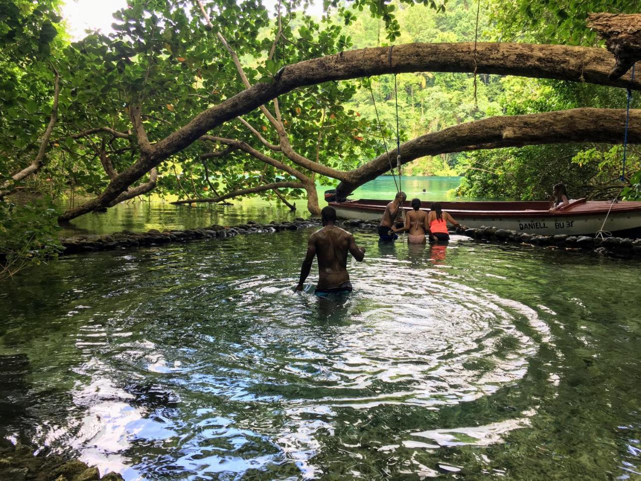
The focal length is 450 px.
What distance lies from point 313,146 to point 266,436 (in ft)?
49.9

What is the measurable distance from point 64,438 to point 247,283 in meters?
4.70

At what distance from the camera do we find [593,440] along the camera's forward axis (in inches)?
117

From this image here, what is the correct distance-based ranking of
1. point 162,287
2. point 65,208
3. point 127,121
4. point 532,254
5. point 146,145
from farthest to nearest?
point 65,208, point 127,121, point 532,254, point 146,145, point 162,287

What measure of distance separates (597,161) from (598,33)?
50.2 ft

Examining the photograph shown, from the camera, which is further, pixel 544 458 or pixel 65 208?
pixel 65 208

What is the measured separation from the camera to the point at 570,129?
7.73m

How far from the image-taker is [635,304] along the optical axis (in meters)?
6.29

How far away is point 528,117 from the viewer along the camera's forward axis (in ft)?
27.1

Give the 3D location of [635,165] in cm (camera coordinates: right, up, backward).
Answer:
(1080, 259, -1557)

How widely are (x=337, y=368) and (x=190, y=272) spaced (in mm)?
5289

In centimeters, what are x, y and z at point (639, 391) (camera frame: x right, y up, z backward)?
(257, -122, -365)

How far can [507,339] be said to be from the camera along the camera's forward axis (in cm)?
494

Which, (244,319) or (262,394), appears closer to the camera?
(262,394)

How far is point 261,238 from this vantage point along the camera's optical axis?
14.0m

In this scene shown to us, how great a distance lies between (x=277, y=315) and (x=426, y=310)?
1.99 metres

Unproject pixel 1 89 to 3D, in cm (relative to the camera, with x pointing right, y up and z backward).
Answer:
(-446, 211, -635)

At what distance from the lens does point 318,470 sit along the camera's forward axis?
8.98 feet

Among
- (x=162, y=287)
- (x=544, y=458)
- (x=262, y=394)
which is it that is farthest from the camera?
(x=162, y=287)

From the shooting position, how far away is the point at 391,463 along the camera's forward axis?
2.79 metres

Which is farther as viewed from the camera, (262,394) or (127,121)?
(127,121)

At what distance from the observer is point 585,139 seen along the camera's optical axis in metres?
7.80

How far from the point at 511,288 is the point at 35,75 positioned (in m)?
11.7
